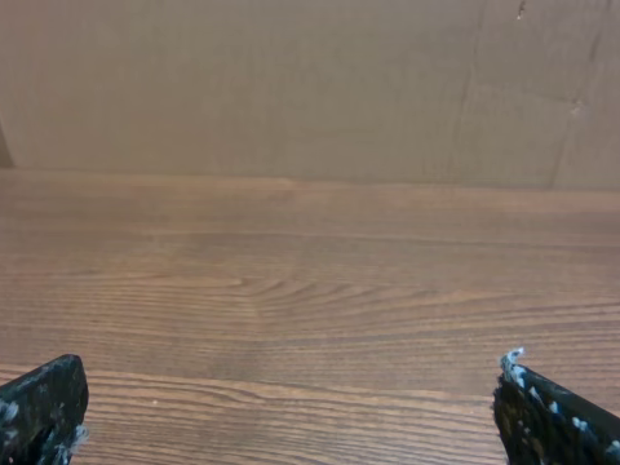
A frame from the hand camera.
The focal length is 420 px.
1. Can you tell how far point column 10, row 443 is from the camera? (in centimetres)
about 6.9 cm
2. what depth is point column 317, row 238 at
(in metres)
about 0.477 m
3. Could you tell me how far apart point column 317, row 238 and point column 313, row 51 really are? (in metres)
about 0.249 m
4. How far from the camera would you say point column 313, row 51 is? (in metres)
about 0.541 m
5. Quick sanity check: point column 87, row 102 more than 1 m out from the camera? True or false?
false
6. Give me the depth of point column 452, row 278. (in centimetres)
about 41.5 cm
